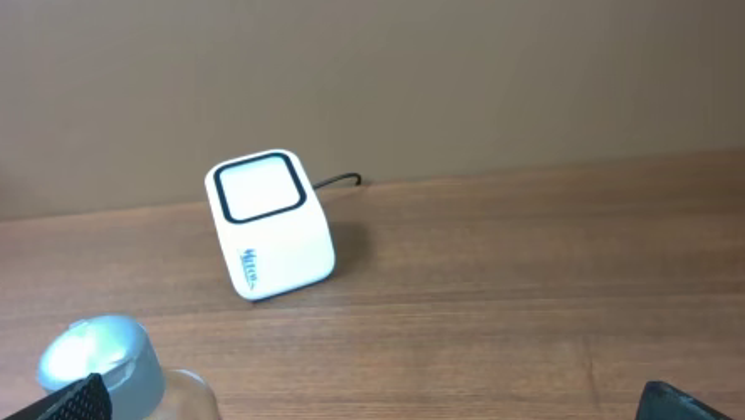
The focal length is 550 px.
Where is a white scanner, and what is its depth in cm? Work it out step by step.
Location: (270, 224)
Edge pixels: (218, 238), (321, 206)
Span in the image = √((321 − 218)² + (238 − 206)²) = 108 px
Actual span ≈ 9.0 cm
Depth = focal length × actual span / span in the image = 550 × 9.0 / 108 = 45.8 cm
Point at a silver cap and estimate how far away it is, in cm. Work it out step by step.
Location: (103, 345)
Edge pixels: (67, 331), (148, 413)
Span in the image = √((148 − 67)² + (413 − 331)²) = 115 px
Actual span ≈ 3.5 cm
Depth = focal length × actual span / span in the image = 550 × 3.5 / 115 = 16.7 cm
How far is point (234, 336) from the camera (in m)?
0.422
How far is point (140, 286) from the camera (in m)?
0.513
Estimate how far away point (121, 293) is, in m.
0.506
